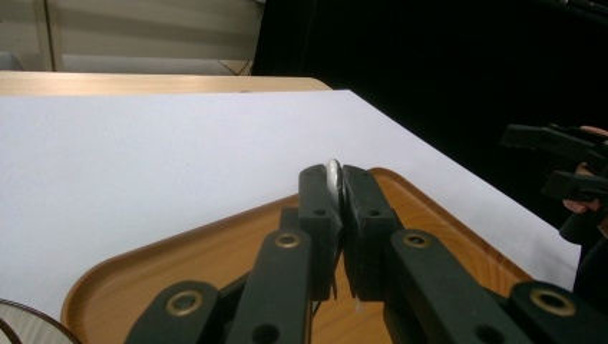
**depth from camera for the spot at pixel 334,88
Answer in m.**
1.46 metres

**Verify: the spot at pixel 448,184 has smaller depth from the camera than the spot at pixel 458,146. Write 1 for yes and 0 for no.**
1

**Tell me the distance from the camera to the spot at pixel 532,138. Answer in m.**
0.34 metres

**What's the distance to the spot at pixel 116,168 from the camera position? Answer in m.**
0.28 metres

**In this image, is the spot at pixel 53,76 over 0.29 metres away from the camera? Write 1 for yes and 0 for no.**
1

